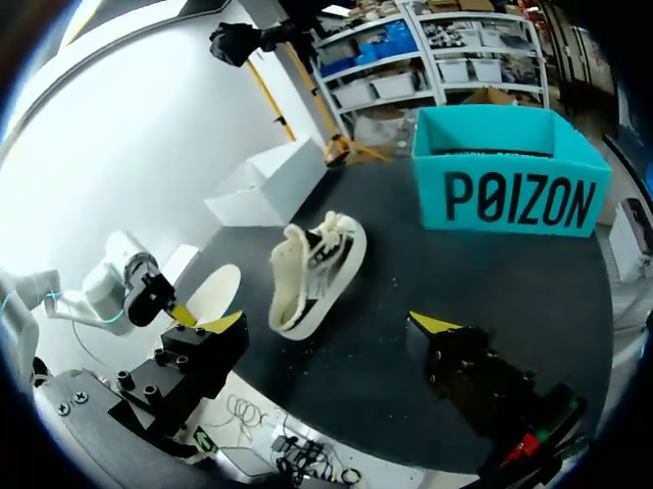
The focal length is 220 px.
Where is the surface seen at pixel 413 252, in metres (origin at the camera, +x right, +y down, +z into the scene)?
(0.155, 0.019, 0.371)

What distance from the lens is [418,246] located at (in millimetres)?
375

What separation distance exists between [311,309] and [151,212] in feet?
4.949

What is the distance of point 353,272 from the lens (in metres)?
0.389

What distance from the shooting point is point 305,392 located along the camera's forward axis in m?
0.269

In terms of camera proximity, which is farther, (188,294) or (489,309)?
(188,294)

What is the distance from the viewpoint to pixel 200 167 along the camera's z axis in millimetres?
1409

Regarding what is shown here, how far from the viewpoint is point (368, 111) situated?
7.235 feet

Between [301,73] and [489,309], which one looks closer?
[489,309]

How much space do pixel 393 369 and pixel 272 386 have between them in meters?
0.197

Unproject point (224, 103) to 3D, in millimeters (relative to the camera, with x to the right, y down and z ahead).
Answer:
(-892, -1199, 1431)

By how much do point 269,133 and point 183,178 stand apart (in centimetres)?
94.8

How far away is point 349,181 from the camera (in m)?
0.634

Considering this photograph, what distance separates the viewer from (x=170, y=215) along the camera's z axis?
1276 millimetres

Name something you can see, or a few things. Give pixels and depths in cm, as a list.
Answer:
- teal shoebox (510, 187): 23.5 cm
- shoe (312, 267): 33.1 cm

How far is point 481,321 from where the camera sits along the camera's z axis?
0.235 m

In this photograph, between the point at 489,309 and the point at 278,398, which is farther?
the point at 278,398

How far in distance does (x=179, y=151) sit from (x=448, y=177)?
172.2cm
